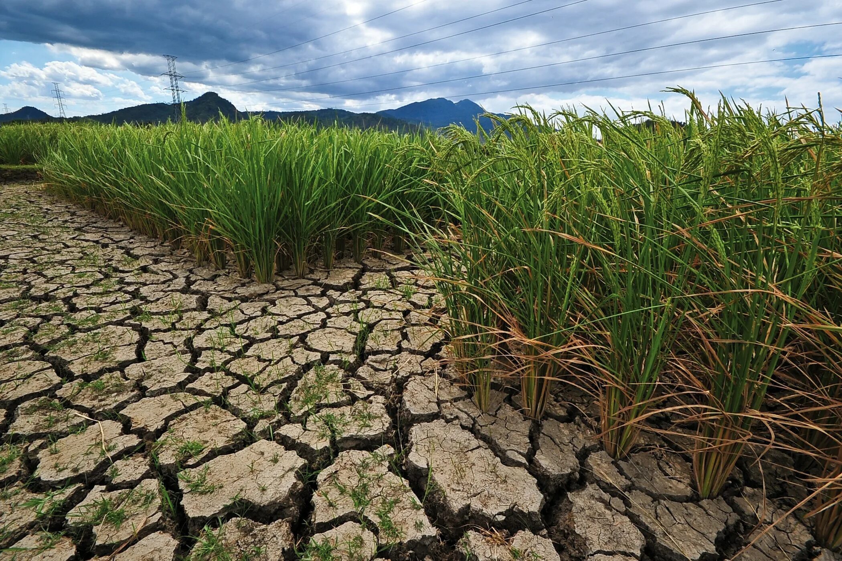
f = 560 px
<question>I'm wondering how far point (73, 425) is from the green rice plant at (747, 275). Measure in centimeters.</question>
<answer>197.0 centimeters.</answer>
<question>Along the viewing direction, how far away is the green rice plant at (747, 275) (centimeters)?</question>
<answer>138.2 centimeters.</answer>
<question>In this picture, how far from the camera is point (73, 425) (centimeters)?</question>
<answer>174.1 centimeters.</answer>
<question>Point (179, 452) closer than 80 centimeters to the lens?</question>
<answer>Nope.</answer>
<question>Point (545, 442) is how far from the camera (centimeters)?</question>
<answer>165.0 centimeters.</answer>
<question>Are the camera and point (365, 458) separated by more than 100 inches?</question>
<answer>Nope.</answer>
